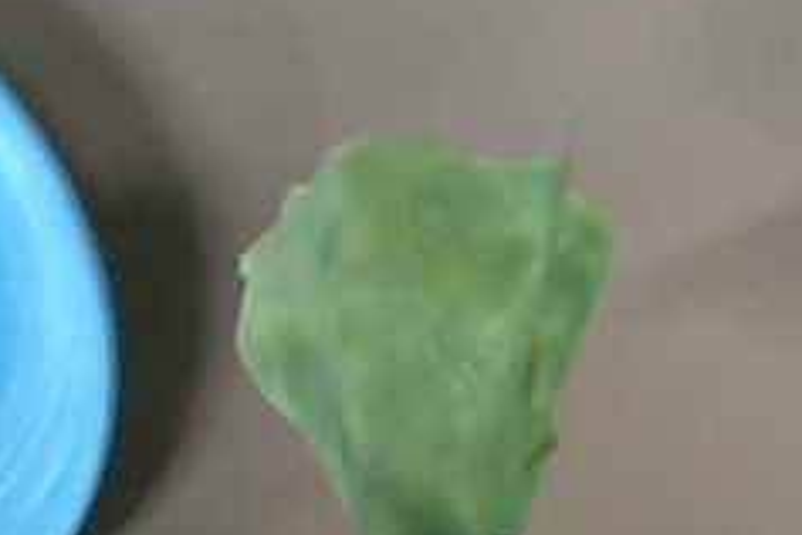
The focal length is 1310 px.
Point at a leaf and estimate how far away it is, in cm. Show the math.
Pixel: (424, 340)
Edge pixels: (239, 341), (557, 436)
Size in pixels = √((557 - 239)² + (436 - 341)²) = 332 px
Real size ≈ 3.8 cm
Distance from the camera = focal length × real size / size in pixels = 1310 × 3.8 / 332 = 15.0 cm
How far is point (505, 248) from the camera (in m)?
0.15
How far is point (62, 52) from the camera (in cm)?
28.3
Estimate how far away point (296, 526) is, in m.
0.32
